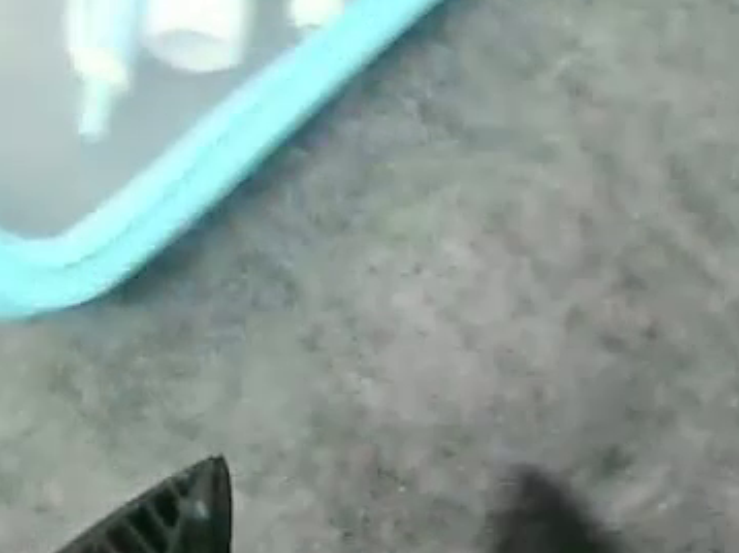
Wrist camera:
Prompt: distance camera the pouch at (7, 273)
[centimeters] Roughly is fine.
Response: ~17 centimeters.

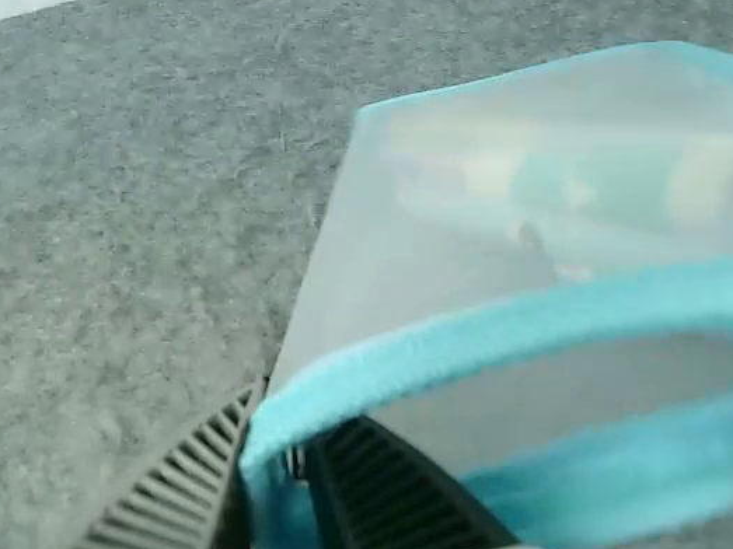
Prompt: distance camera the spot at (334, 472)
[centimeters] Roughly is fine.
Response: ~10 centimeters.

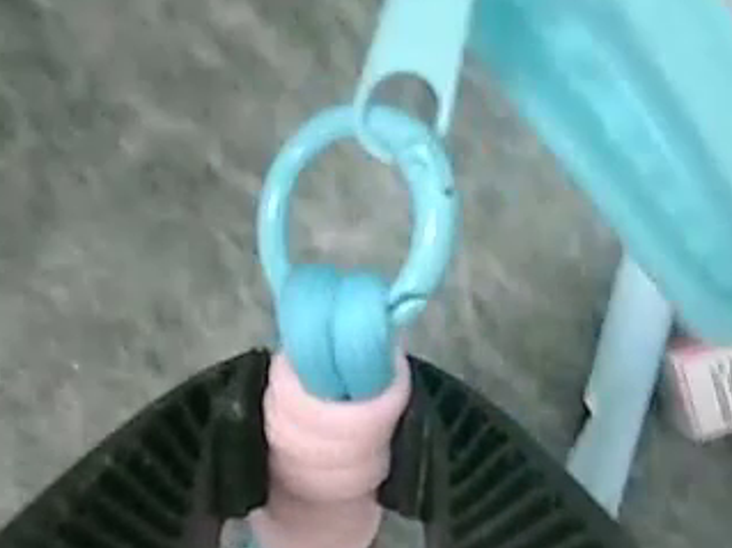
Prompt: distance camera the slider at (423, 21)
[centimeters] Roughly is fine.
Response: ~10 centimeters.

